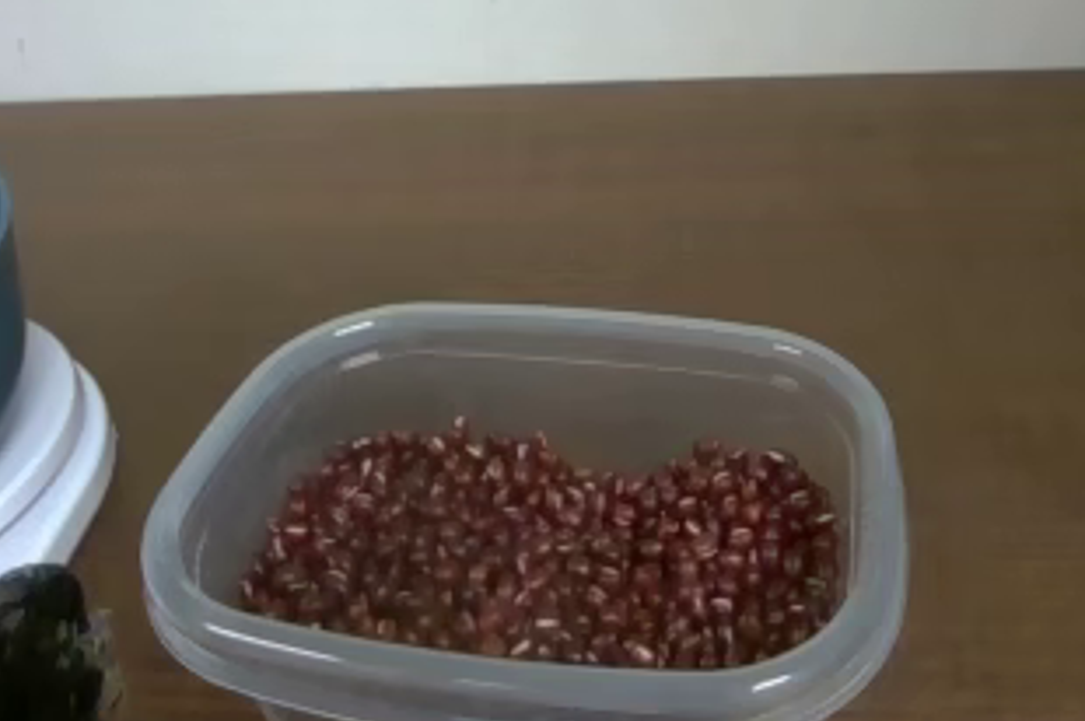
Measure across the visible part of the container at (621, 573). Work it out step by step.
Real size ≈ 15.8 cm
Opposite edges: (148, 531), (901, 599)
Size in pixels = √((901 − 148)² + (599 − 531)²) = 756 px
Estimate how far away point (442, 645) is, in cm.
25.3
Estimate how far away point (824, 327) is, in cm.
42.3
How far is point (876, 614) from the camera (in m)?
0.215
